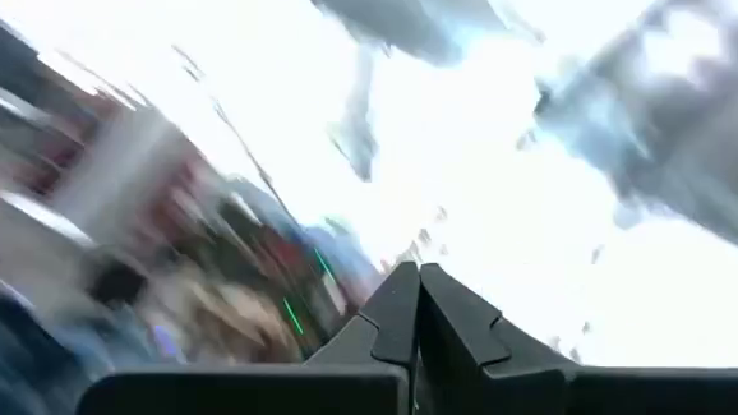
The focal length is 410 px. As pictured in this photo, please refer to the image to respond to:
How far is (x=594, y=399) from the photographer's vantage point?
3.4 cm

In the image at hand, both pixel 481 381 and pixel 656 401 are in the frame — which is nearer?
pixel 656 401

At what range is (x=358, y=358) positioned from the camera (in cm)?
6.1

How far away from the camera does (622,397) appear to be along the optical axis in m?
0.034

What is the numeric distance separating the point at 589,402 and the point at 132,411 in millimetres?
39

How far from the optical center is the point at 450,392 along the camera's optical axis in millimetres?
73

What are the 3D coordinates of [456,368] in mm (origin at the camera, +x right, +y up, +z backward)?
(15, -27, -69)

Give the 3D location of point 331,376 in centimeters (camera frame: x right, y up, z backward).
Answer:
(-0.3, -1.4, -3.5)

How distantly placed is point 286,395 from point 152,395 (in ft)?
0.037

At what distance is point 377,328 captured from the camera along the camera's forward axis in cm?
6.9

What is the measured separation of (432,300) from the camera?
3.25 inches

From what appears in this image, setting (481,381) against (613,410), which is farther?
(481,381)

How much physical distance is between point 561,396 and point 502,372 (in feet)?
0.062

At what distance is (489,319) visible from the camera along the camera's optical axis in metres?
0.072

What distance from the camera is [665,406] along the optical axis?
0.034 m

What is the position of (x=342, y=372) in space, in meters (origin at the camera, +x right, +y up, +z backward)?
(-0.002, -0.014, -0.035)

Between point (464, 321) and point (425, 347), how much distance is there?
0.067 feet

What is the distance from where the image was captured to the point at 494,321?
7.2 cm

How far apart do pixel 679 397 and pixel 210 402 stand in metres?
0.040
